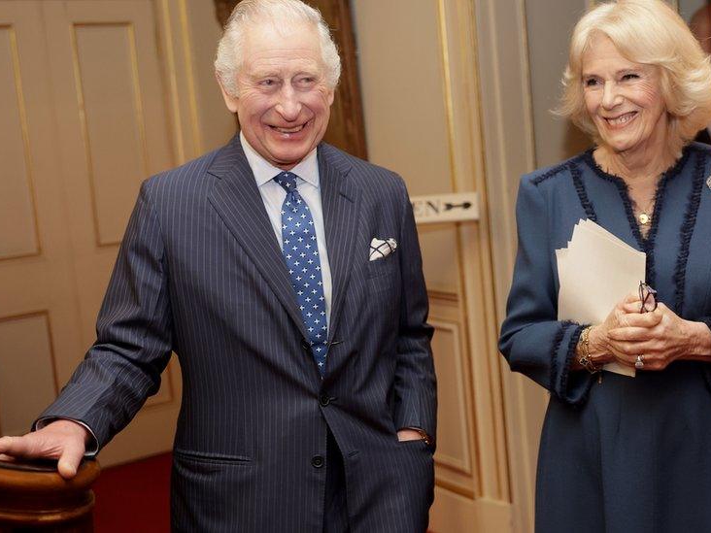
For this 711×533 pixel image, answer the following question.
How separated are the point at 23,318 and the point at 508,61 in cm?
309

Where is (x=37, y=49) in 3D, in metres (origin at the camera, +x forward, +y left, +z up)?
(5.17, 1.64, 1.12)

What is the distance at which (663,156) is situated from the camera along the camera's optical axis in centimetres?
195

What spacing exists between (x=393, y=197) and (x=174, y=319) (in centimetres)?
49

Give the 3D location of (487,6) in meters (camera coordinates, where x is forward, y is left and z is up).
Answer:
(3.34, -0.45, 0.88)

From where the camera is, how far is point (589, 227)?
1.85 metres

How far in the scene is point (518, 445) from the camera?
3.59 m

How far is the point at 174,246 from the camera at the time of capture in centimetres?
176

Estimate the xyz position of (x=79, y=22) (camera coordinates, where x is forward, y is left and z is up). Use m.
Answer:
(5.25, 1.45, 1.28)

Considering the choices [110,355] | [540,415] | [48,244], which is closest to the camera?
[110,355]

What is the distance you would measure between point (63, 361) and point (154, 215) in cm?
384

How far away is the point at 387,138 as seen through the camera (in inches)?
160

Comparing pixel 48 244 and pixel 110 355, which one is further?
pixel 48 244

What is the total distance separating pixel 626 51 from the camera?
1850 mm

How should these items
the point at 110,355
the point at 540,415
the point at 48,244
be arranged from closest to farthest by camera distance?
the point at 110,355 → the point at 540,415 → the point at 48,244

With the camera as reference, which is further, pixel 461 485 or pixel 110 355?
pixel 461 485

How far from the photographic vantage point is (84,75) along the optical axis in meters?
5.29

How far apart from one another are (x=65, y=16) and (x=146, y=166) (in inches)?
34.3

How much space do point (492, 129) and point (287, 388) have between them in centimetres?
189

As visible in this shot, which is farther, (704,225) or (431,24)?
(431,24)

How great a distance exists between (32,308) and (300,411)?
151 inches

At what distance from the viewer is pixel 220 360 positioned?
5.77 feet

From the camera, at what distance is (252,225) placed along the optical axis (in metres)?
1.77
